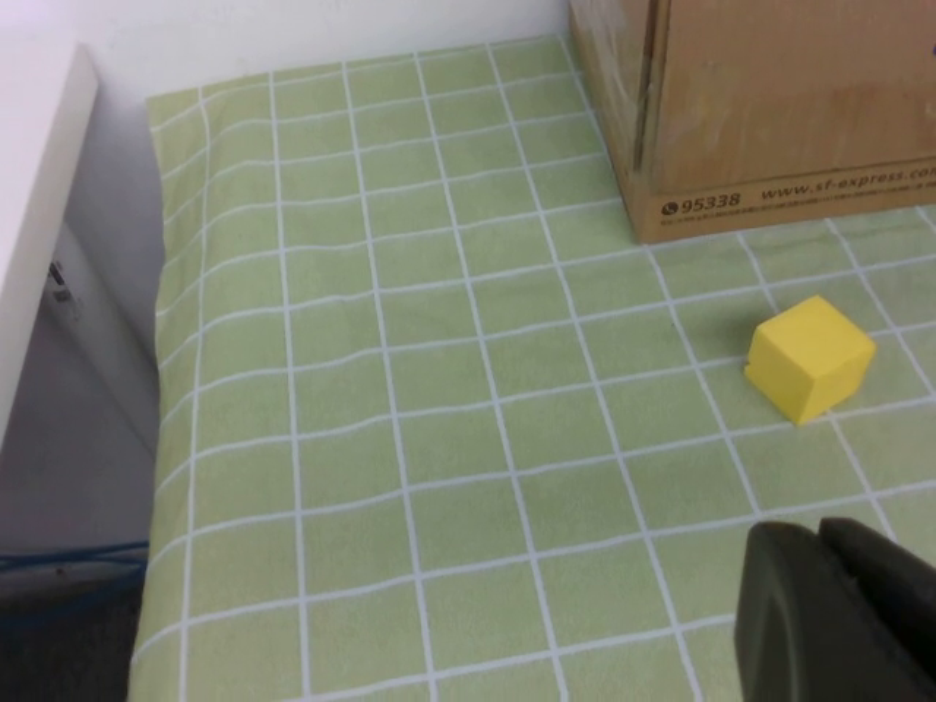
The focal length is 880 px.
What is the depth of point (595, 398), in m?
0.420
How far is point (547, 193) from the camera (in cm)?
51.4
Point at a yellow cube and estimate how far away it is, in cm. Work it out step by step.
Position in the image: (810, 357)
Endpoints: (769, 319), (847, 396)
Apparent size = sqrt((847 - 769)^2 + (396 - 319)^2) = 110 px
True size ≈ 5.1 cm
Distance = focal length * true size / apparent size = 880 * 5.1 / 110 = 40.8 cm
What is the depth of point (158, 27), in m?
0.597
